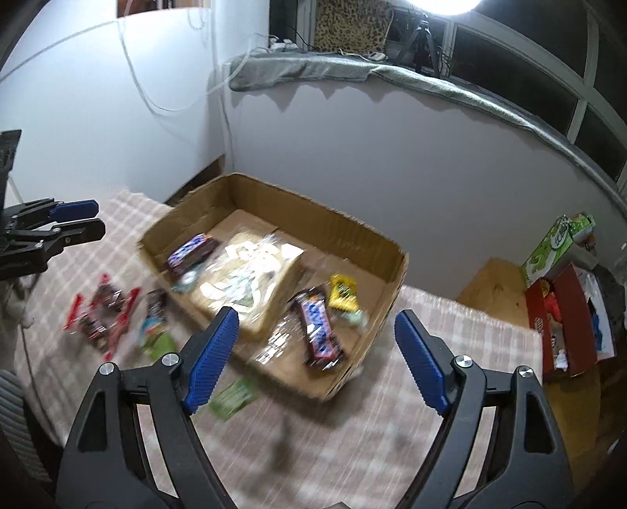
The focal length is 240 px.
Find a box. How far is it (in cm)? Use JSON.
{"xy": [336, 242], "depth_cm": 28.0}
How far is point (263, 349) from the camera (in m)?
0.211
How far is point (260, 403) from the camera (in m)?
0.182
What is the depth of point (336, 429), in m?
0.169
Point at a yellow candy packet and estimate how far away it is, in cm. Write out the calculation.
Pixel: (343, 297)
Edge pixels: (330, 292), (355, 294)
Apparent size = √((355 - 330)² + (294 - 292)²) = 25 px
Actual size ≈ 2.6 cm
Depth = focal length × actual size / apparent size = 240 × 2.6 / 25 = 25.0 cm
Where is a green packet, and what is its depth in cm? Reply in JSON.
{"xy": [240, 393], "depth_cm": 18.6}
